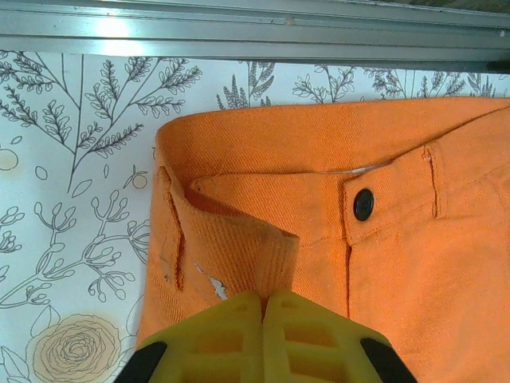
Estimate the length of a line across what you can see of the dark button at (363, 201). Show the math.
Physical size ~ 2.0 cm
Opposite edges: (361, 221), (365, 189)
Apparent size = sqrt((365 - 361)**2 + (221 - 189)**2) = 32 px
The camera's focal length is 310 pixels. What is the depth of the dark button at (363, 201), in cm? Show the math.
Distance from the camera = focal length * physical size / apparent size = 310 * 2.0 / 32 = 19.4 cm
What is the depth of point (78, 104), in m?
0.139
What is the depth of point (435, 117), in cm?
21.8
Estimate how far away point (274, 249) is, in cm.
9.3
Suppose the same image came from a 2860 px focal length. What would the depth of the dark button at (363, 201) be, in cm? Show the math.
Distance from the camera = focal length * physical size / apparent size = 2860 * 2.0 / 32 = 178.8 cm
